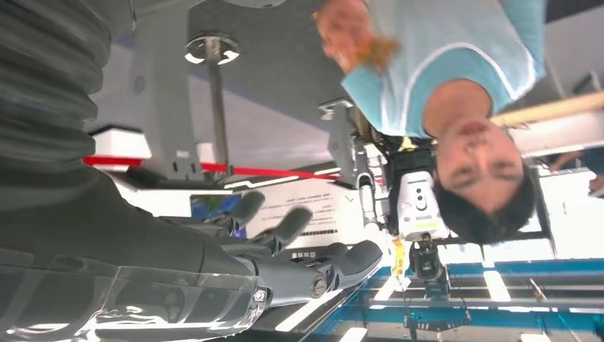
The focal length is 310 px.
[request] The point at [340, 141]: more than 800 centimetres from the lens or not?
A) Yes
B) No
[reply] B
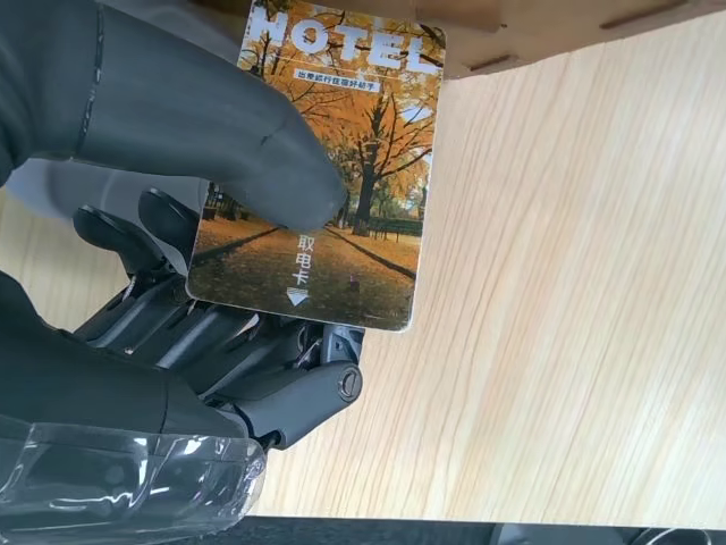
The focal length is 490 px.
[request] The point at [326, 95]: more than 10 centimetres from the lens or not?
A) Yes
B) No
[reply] A
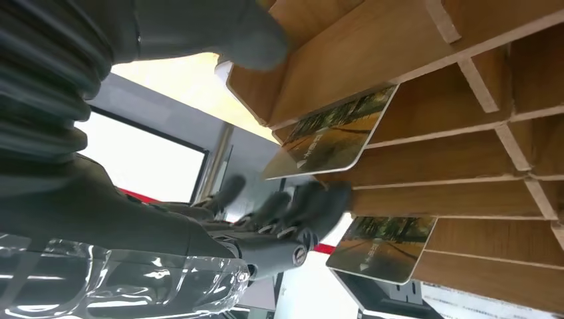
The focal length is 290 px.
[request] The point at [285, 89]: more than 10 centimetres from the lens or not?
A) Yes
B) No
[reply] A
